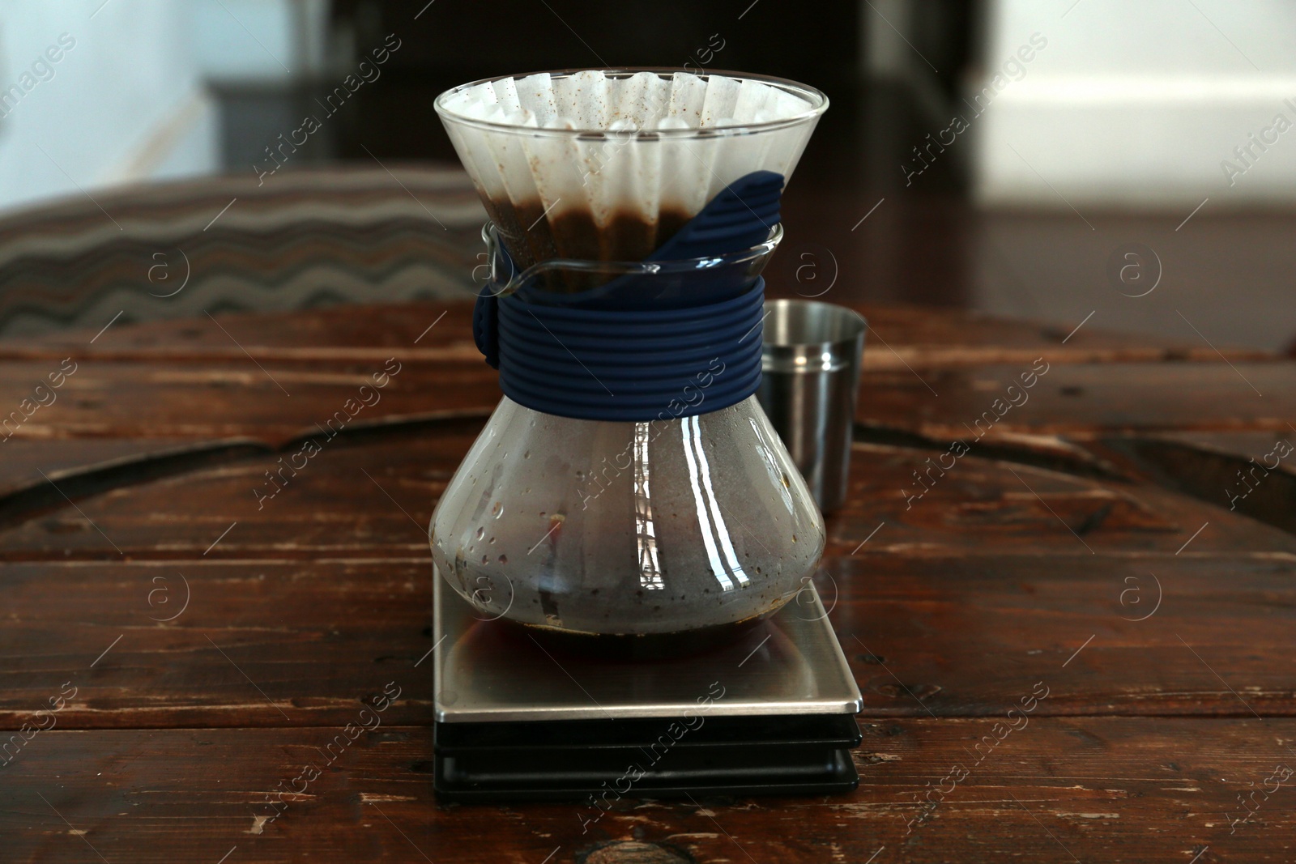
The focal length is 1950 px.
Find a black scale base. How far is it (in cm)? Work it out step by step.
Location: (645, 757)
Opposite edges: (436, 764), (855, 745)
Size in the image = √((855 - 436)² + (764 - 745)²) = 419 px
True size ≈ 13.9 cm
Depth = focal length × true size / size in the image = 1950 × 13.9 / 419 = 64.7 cm
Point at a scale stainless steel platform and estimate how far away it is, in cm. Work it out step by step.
Location: (643, 715)
Opposite edges: (437, 712), (857, 712)
Size in the image = 857 - 437 = 420 px
True size ≈ 13.9 cm
Depth = focal length × true size / size in the image = 1950 × 13.9 / 420 = 64.5 cm
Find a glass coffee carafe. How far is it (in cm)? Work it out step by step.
Location: (602, 438)
Opposite edges: (622, 75), (633, 650)
Size in the image = √((633 - 622)² + (650 - 75)²) = 575 px
True size ≈ 19.1 cm
Depth = focal length × true size / size in the image = 1950 × 19.1 / 575 = 64.8 cm
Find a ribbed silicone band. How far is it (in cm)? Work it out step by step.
Location: (628, 358)
Opposite edges: (488, 355), (760, 358)
Size in the image = √((760 - 488)² + (358 - 355)²) = 272 px
True size ≈ 8.9 cm
Depth = focal length × true size / size in the image = 1950 × 8.9 / 272 = 63.8 cm
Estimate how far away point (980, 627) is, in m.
0.754
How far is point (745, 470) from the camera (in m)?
0.666
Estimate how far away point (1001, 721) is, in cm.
68.8
